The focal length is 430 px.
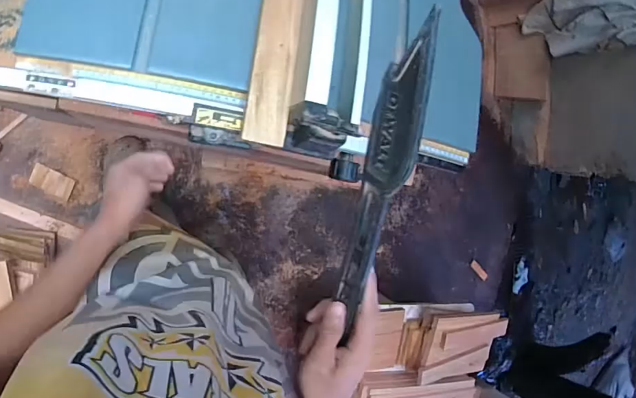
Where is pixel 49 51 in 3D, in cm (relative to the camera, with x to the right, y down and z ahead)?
(-31.6, -18.4, 41.7)

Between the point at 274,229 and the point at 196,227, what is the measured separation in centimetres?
26.6

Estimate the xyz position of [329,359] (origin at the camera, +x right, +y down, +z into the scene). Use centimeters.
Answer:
(1.8, 14.7, 38.0)

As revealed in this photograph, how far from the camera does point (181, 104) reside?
1.617ft

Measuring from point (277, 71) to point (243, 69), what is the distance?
46 millimetres

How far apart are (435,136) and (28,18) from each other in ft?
1.936

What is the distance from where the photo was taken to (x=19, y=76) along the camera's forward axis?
41.0 centimetres

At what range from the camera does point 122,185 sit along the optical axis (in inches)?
17.98

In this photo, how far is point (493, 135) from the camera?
171.4 cm

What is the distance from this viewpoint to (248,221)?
1402 millimetres

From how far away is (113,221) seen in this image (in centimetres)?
44.4

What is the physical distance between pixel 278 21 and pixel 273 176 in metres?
0.944

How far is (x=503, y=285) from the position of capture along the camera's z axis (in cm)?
192.5

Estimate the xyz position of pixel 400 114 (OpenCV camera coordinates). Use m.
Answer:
(0.066, -0.062, 0.318)

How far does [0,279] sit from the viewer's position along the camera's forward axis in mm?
768

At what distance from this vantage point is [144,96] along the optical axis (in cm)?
47.3

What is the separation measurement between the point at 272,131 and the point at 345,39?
6.73 inches

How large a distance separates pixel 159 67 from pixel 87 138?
888 mm
